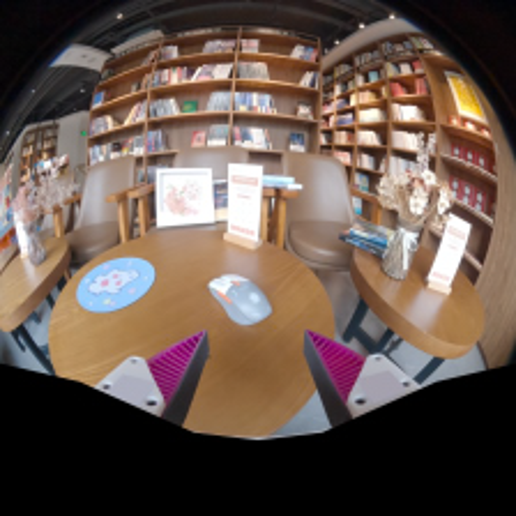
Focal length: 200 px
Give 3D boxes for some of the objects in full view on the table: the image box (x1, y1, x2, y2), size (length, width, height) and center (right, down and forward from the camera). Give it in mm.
- gray computer mouse: [207, 274, 272, 325], [109, 54, 38], [-34, 68, 328] mm

